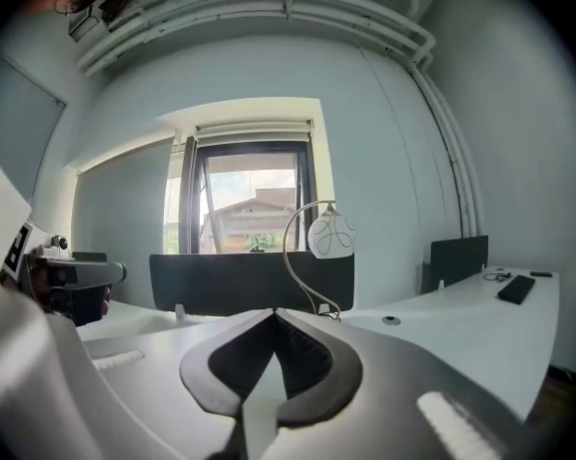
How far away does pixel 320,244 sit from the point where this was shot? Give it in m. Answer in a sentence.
Pixel 320,244 sits 0.361 m from the camera.
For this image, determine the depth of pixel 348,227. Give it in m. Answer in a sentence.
Pixel 348,227 appears at a camera distance of 0.357 m.
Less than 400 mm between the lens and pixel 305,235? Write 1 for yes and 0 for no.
0
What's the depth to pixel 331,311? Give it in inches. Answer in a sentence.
The z-distance from the camera to pixel 331,311 is 19.5 in.
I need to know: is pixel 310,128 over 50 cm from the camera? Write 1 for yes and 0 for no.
1
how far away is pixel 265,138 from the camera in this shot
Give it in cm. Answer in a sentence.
In camera coordinates, pixel 265,138 has a depth of 80.4 cm.
